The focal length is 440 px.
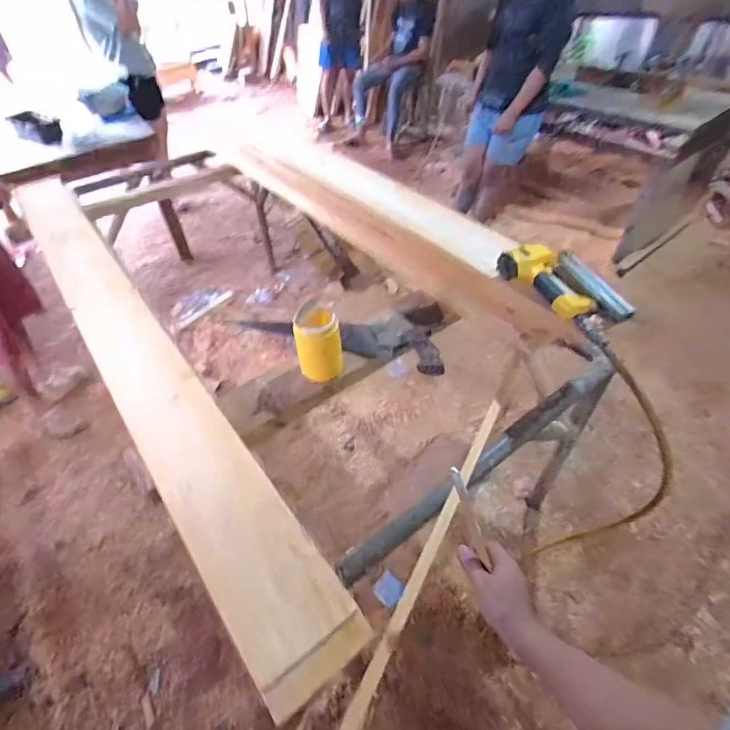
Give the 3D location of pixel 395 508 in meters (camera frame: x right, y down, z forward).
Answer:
(0.117, 0.548, 1.686)

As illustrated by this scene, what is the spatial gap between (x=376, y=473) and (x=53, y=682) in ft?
3.743

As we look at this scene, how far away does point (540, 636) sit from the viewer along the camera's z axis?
1.783 feet

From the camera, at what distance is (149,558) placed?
1563mm

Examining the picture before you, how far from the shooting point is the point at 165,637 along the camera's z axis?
1.346 meters

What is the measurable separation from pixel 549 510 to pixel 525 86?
5.731 ft

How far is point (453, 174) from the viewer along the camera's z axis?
8.589 ft

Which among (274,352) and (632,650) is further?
(274,352)

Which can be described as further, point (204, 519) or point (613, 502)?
point (613, 502)

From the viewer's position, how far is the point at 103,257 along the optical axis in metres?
1.259

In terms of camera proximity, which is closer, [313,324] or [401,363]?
[313,324]

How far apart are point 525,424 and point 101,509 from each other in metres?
1.572

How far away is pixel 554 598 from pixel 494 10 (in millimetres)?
2456

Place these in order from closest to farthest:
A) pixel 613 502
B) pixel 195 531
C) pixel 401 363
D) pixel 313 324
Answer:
pixel 195 531, pixel 313 324, pixel 613 502, pixel 401 363

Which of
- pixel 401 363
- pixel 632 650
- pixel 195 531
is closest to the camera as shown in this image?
pixel 195 531

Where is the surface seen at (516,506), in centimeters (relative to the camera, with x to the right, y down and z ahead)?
(53.6, 50.2, 156.5)

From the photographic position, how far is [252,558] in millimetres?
642

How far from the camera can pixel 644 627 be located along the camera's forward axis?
1.293 metres

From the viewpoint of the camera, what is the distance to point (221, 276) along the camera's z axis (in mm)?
2629

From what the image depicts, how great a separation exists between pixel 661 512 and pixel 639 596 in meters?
0.363

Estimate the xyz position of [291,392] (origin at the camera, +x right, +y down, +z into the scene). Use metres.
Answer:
(-0.157, 0.059, 0.942)

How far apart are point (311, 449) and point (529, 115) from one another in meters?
1.802

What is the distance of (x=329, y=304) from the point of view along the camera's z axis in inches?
95.28
